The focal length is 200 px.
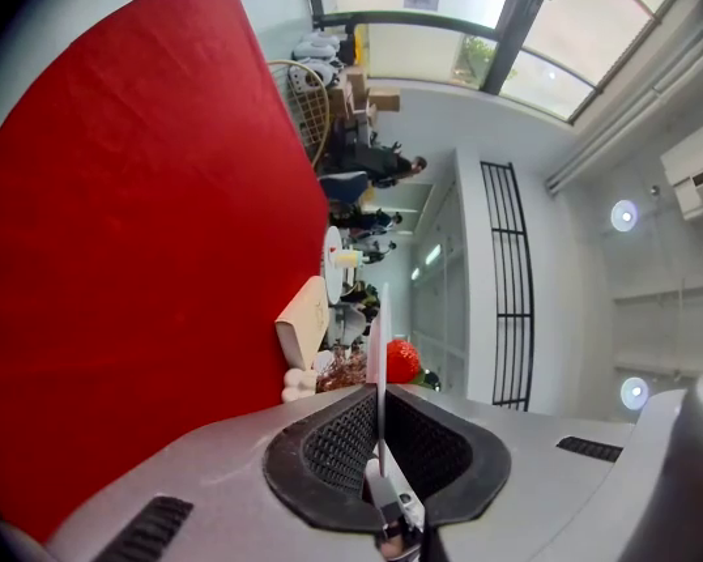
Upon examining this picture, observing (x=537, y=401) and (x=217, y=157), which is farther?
(x=537, y=401)

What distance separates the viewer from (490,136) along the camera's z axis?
257.6cm

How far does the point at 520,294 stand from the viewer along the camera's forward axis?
2647 mm

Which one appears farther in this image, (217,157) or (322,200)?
(322,200)

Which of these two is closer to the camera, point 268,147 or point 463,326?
point 268,147

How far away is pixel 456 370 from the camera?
10.178 feet

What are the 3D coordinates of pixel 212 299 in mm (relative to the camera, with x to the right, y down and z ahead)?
(-185, 24, 239)

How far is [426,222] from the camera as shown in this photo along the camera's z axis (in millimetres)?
5427

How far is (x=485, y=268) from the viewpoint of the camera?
8.826 ft

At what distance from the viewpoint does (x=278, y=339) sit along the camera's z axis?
41.2cm

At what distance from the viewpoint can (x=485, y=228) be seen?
9.185 ft

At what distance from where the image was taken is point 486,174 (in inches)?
120.81

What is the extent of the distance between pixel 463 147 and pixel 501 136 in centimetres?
73.4

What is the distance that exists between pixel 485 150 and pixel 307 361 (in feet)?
14.82

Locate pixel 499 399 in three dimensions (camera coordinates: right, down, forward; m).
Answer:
(2.415, 1.978, 2.425)

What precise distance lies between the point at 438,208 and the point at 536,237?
273.6 centimetres

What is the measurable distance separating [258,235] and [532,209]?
4.57m
